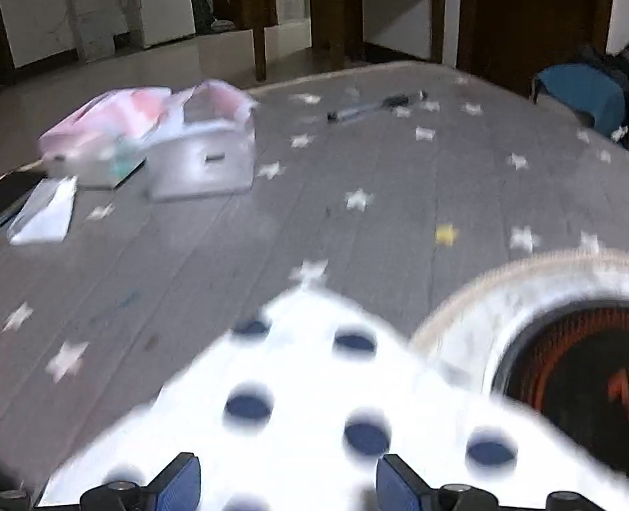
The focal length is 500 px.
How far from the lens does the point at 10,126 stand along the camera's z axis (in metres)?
2.794

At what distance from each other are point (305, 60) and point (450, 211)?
3.036m

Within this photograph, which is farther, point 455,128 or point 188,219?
point 455,128

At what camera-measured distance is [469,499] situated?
8.5 centimetres

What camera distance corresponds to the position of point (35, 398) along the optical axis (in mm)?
237

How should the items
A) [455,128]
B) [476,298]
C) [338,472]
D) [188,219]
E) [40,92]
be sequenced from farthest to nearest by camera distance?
[40,92]
[455,128]
[188,219]
[476,298]
[338,472]

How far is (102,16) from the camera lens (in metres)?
3.848

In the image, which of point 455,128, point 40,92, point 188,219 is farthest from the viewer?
point 40,92

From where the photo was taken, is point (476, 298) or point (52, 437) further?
point (476, 298)

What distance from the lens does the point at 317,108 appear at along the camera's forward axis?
1.823 ft

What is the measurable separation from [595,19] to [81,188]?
2.209 metres

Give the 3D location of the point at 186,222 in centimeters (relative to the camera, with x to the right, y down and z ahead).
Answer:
(-9.6, -2.6, 36.8)

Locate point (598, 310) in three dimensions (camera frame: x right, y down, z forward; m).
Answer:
(0.190, 0.029, 0.293)

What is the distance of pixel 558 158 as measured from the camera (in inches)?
18.42

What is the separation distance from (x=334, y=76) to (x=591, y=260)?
0.453m

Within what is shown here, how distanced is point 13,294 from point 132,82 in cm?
322.9

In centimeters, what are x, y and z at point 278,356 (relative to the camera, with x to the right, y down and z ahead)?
(-1.5, 4.4, 21.2)

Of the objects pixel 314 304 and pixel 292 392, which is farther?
pixel 314 304

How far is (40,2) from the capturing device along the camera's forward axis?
3.579m

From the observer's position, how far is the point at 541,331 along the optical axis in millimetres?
279

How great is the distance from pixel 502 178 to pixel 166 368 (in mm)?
331

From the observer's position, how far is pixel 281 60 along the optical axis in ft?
10.498

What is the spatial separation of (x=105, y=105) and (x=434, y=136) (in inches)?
12.68
